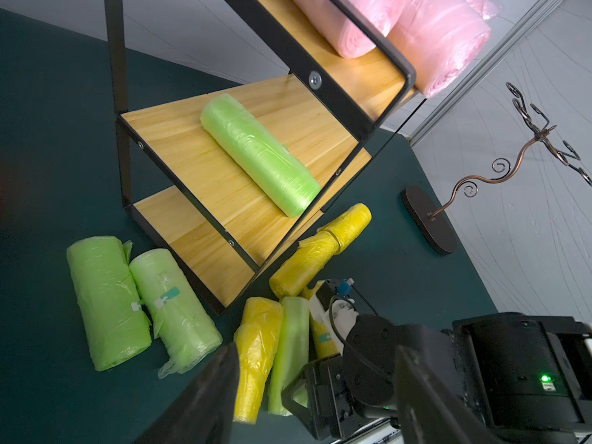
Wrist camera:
If a printer prints this photo starting from its top edge, which of the yellow roll at (258, 332) or the lime green roll at (285, 180) gets printed first?
[A] the lime green roll
[B] the yellow roll
A
If the yellow roll at (258, 332) were nudged slightly to the left from the camera's view, would the yellow roll at (258, 332) and the pink roll at (439, 33) end up further apart or closer together?
[A] further apart
[B] closer together
A
Suppose the image were accidentally flipped left-to-right. On which side of centre would the pink roll at (439, 33) then be, left or right?
[A] right
[B] left
B
Would the lens need a longer focus distance for the lime green roll at (285, 180) than for the pink roll at (439, 33)?
[A] no
[B] yes
B
If the robot's rightward approach in the camera view was meant to end in line with the yellow roll at (258, 332), which error did it make, stopped short or overshot?
[A] stopped short
[B] overshot
B
Suppose the pink roll at (439, 33) were placed in the yellow roll at (258, 332)'s spot. Would it appear smaller in the camera image than it does now?
[A] yes
[B] no
A
